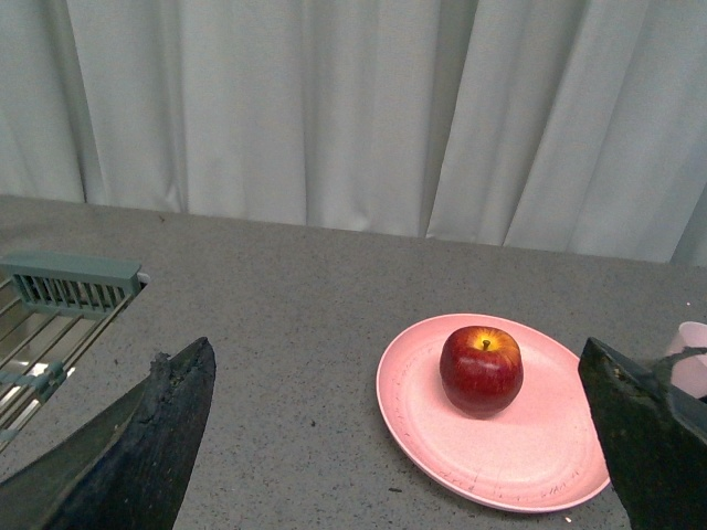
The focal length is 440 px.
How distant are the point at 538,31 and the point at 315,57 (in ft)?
0.987

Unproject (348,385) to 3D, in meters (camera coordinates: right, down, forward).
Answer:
(-0.005, 0.119, 0.459)

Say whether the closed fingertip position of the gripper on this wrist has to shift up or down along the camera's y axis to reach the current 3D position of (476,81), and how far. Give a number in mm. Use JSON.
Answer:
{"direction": "up", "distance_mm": 277}

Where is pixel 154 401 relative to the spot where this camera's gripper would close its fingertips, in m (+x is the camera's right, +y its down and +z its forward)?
(-0.045, 0.004, -0.026)

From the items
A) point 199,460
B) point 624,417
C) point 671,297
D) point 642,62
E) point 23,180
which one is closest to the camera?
point 624,417

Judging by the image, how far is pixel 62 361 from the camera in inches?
19.75

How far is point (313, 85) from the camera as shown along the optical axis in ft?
2.114

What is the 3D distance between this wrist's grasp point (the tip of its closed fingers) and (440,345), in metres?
0.414

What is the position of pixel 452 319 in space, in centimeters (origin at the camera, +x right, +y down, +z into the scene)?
(11.6, 5.6, 51.3)

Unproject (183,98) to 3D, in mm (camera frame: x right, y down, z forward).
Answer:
(-258, -263, 668)

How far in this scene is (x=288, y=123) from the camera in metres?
0.669

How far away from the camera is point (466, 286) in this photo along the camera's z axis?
2.061 feet

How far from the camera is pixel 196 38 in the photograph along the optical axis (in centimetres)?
61.7

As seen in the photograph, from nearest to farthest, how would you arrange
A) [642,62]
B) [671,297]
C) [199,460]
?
1. [199,460]
2. [642,62]
3. [671,297]

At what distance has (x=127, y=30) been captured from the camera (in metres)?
0.626

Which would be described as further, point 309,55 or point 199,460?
point 309,55

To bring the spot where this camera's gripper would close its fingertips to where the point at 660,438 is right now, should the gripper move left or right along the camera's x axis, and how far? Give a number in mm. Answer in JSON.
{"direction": "right", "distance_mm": 43}

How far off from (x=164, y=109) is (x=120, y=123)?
2.86 inches

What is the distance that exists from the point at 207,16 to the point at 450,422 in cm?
60.3

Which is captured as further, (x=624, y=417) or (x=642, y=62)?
(x=642, y=62)

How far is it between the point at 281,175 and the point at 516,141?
368 millimetres

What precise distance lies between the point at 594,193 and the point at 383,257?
1.115ft

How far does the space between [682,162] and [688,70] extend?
12.7cm

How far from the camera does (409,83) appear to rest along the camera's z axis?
0.617m

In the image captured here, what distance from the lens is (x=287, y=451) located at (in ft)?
1.280

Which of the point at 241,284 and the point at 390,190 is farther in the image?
the point at 390,190

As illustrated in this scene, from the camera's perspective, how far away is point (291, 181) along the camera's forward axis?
0.723m
